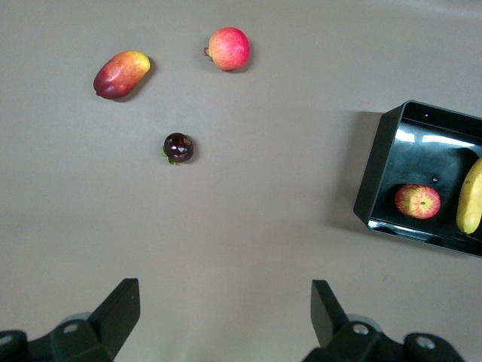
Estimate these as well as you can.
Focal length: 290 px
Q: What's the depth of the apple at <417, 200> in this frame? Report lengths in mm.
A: 558 millimeters
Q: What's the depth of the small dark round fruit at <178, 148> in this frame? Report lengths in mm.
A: 571 millimeters
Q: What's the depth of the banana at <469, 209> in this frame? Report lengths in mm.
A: 576 millimeters
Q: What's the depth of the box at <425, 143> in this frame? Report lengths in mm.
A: 608 millimeters
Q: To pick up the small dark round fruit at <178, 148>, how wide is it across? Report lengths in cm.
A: 5.9 centimeters
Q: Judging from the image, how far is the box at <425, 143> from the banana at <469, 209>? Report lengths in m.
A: 0.154 meters
